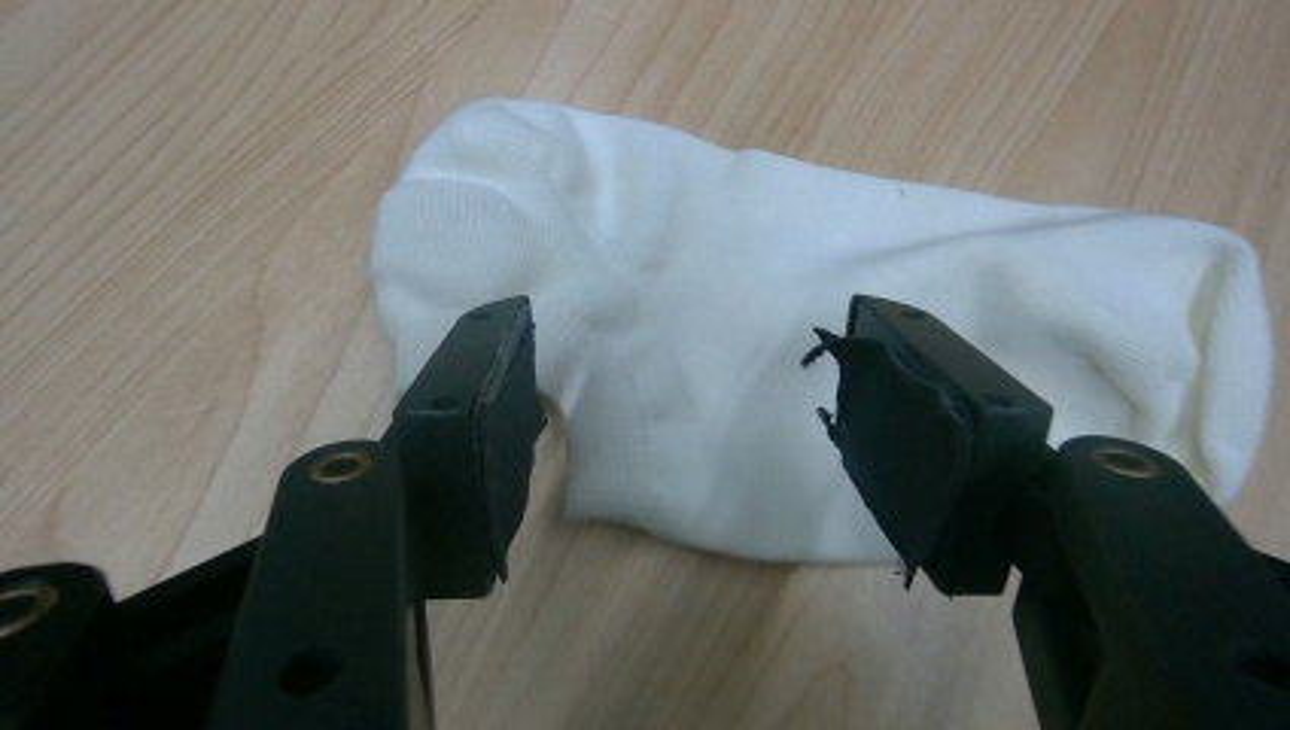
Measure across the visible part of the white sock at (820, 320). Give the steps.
Physical size ≈ 7.7 cm
Opposite edges: (777, 559), (847, 176)
Apparent size = √((847 − 777)² + (559 − 176)²) = 389 px
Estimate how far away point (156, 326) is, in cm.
13.0
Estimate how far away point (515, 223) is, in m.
0.107
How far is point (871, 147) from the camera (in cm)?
14.5
